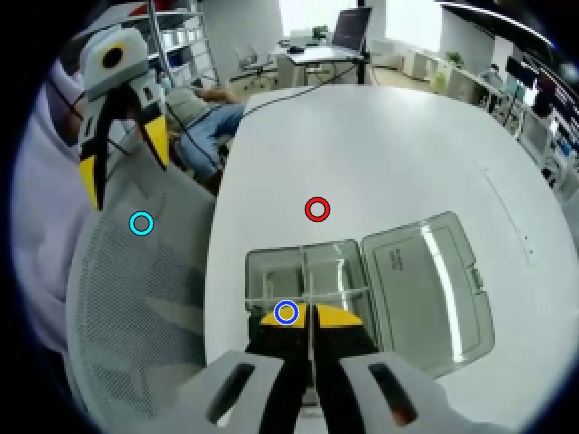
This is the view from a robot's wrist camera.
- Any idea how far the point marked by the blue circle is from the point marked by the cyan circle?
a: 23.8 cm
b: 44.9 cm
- a
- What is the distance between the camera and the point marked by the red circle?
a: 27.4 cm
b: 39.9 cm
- a
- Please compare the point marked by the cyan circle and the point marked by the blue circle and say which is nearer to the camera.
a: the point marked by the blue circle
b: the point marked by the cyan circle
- a
